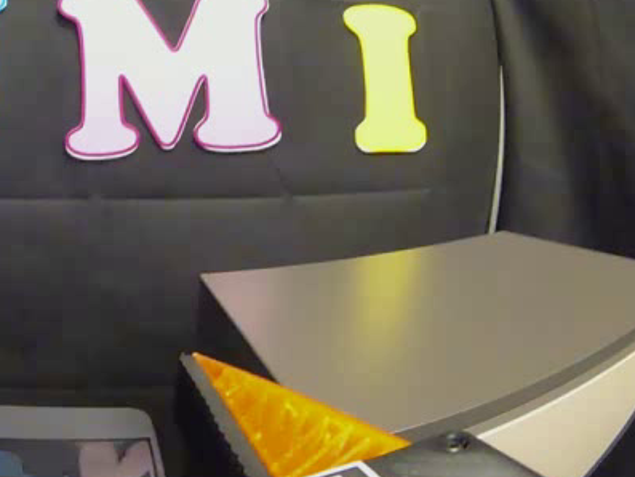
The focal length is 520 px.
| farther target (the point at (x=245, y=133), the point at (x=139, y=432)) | The point at (x=245, y=133) |
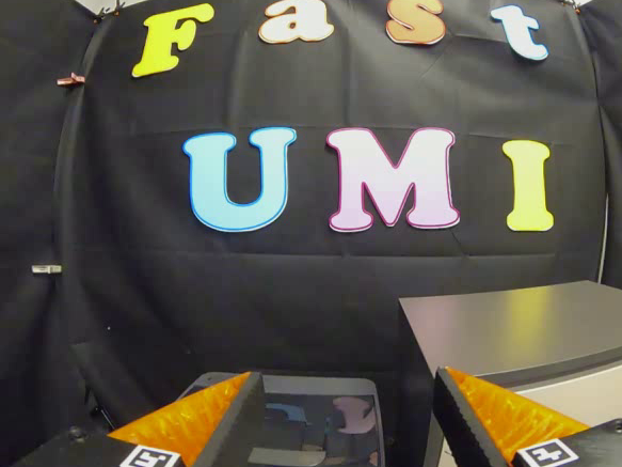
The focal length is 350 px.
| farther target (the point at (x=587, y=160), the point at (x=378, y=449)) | The point at (x=587, y=160) |
